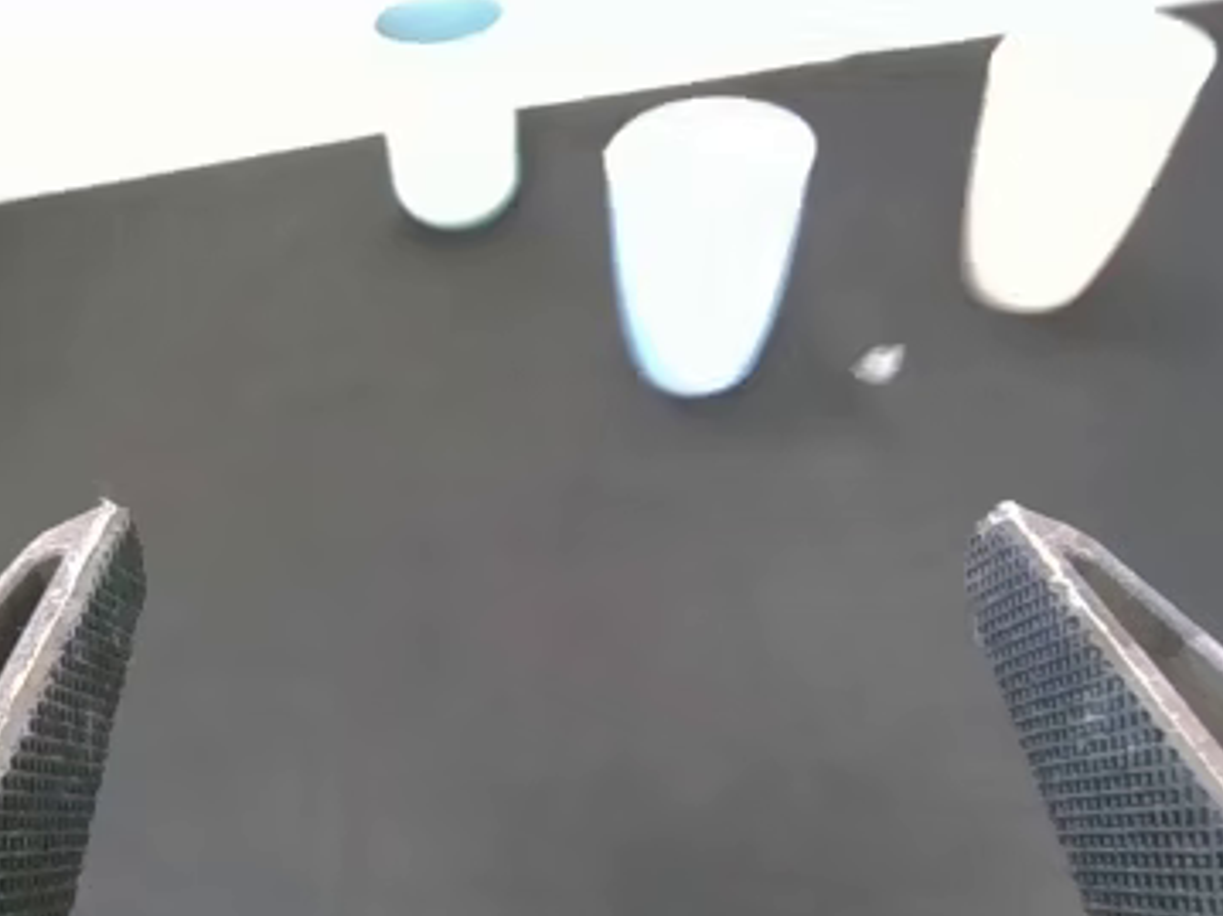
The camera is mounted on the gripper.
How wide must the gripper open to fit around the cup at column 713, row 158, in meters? About 0.070 m.
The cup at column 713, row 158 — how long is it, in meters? 0.119 m or so.
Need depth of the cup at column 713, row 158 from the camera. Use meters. Close to 0.460 m.
